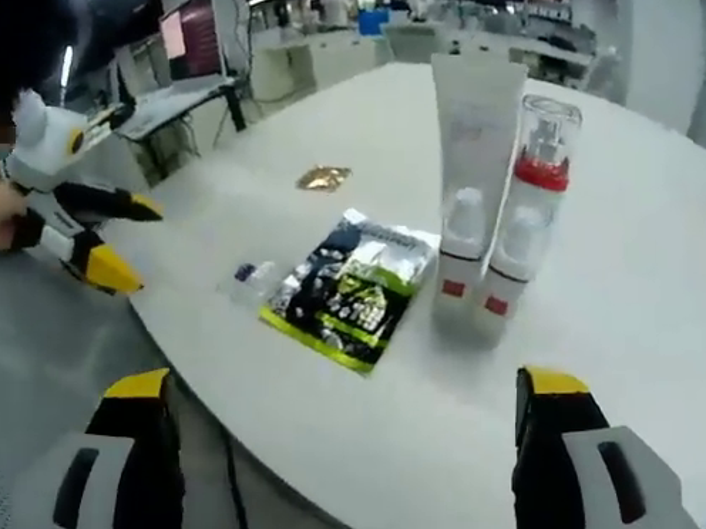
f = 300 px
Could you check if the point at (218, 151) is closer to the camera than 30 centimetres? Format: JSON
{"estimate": false}
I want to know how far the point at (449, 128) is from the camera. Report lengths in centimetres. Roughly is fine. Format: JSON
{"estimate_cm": 17}
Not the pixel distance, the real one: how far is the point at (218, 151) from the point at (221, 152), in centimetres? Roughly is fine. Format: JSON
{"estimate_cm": 2}
